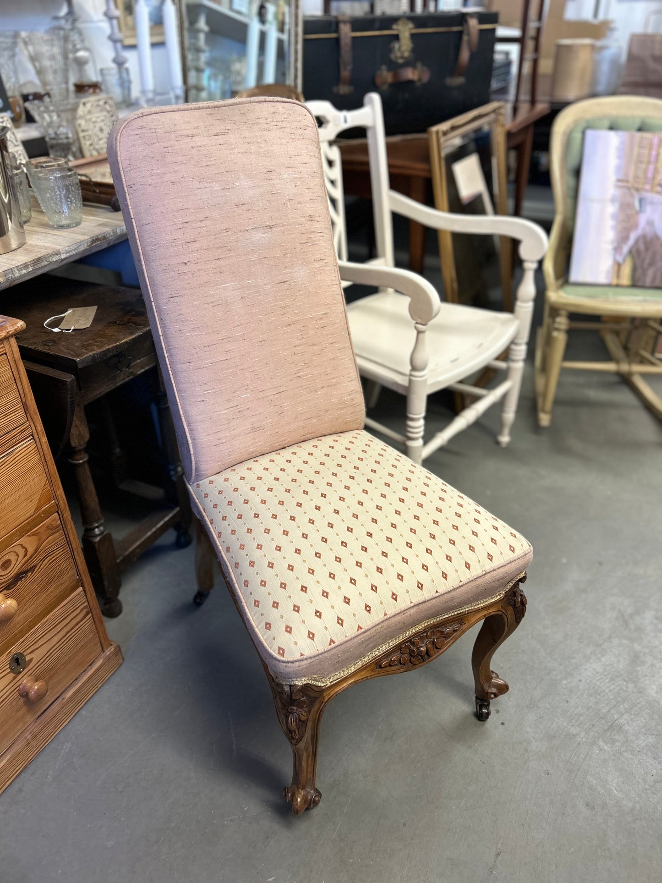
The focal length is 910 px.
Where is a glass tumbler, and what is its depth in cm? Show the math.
Location: (58, 195)
Edge pixels: (45, 167), (73, 226)
Span in the image = √((73 - 45)² + (226 - 167)²) = 65 px
Real span ≈ 11.3 cm
Distance = focal length · real span / span in the image = 910 · 11.3 / 65 = 158.2 cm
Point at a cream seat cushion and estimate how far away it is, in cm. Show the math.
Location: (349, 549)
Edge pixels: (215, 541), (529, 557)
Span in the image = √((529 - 215)² + (557 - 541)²) = 314 px
Real span ≈ 46.8 cm
Distance = focal length · real span / span in the image = 910 · 46.8 / 314 = 135.6 cm
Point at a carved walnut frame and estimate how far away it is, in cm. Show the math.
Location: (386, 662)
Edge pixels: (273, 694), (519, 622)
Span in the image = √((519 - 273)² + (694 - 622)²) = 256 px
Real span ≈ 39.1 cm
Distance = focal length · real span / span in the image = 910 · 39.1 / 256 = 139.0 cm
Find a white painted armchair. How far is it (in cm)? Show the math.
Location: (432, 320)
Edge pixels: (328, 103), (503, 445)
Span in the image = √((503 - 328)² + (445 - 103)²) = 384 px
Real span ≈ 85.3 cm
Distance = focal length · real span / span in the image = 910 · 85.3 / 384 = 202.1 cm
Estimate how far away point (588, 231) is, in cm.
228.7
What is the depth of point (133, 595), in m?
1.862
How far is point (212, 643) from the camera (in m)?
1.746
